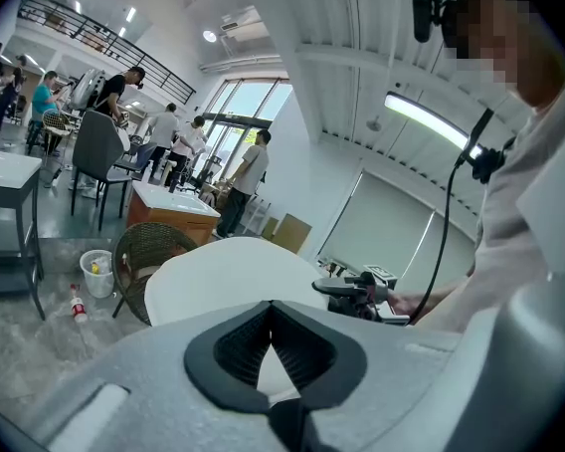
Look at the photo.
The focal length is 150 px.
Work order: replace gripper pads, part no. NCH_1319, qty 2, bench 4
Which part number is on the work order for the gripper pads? The part number is NCH_1319.
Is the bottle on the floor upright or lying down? The bottle is standing upright.
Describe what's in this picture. A tilted wide-angle view past a dark gripper shows a white tabletop, chairs, a person close by on the right with a blurred face, and several people standing in the background of a bright, high-ceilinged room.
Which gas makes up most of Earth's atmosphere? Nitrogen
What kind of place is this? A large indoor workshop or lab
Seen from the camera, which is farther off, the chair at 146,254 or the spot at 276,164? spot at 276,164
